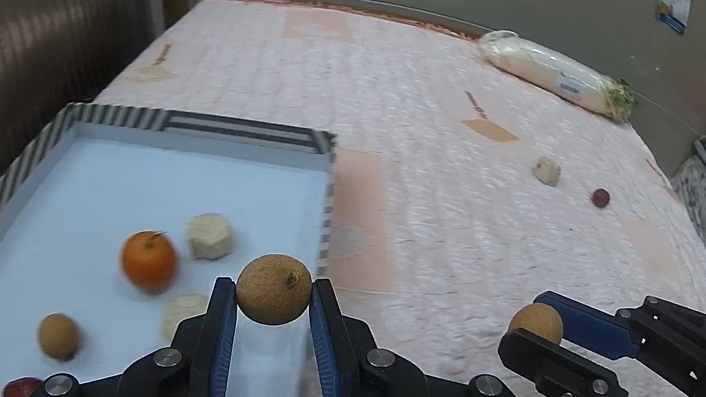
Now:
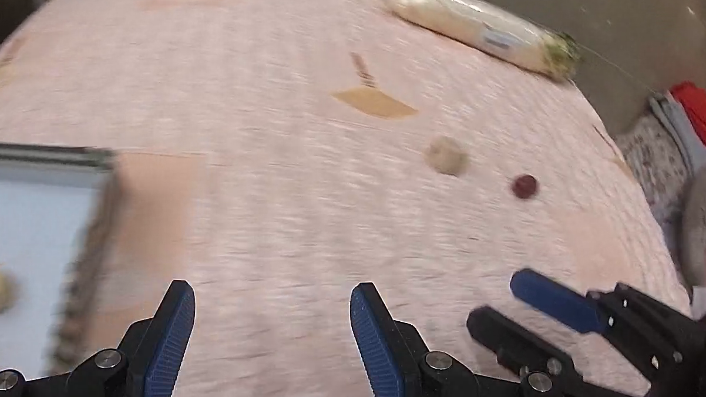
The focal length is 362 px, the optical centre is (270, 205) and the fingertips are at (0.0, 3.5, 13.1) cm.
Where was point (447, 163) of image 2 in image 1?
[547, 175]
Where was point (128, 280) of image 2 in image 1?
[346, 236]
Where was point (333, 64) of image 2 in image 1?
[454, 98]
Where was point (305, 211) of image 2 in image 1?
[462, 198]
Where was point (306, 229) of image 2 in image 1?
[465, 210]
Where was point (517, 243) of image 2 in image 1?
[598, 236]
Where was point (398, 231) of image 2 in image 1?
[523, 219]
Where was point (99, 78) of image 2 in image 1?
[269, 86]
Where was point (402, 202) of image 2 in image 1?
[522, 200]
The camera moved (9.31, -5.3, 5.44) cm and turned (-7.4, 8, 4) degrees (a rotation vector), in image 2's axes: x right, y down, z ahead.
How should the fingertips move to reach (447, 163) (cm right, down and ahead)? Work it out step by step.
In image 1: (547, 175)
Lens distortion: too large to triangulate
Depth ≈ 25.2 cm
Right of the camera ≈ 13.5 cm
Down from the camera ≈ -3.2 cm
Offset = (right, down, depth) - fingertips = (13.5, -3.2, 25.2) - (0.0, 3.5, 13.1) = (13.5, -6.7, 12.1) cm
If I closed now, would that point be between the fingertips? no
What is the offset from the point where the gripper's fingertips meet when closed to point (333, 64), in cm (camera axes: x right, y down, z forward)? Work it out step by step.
In image 1: (454, 98)
Lens distortion: too large to triangulate
Depth ≈ 32.9 cm
Right of the camera ≈ 6.1 cm
Down from the camera ≈ -13.7 cm
Offset = (right, down, depth) - fingertips = (6.1, -13.7, 32.9) - (0.0, 3.5, 13.1) = (6.1, -17.2, 19.8) cm
If I closed now, would that point be between the fingertips? no
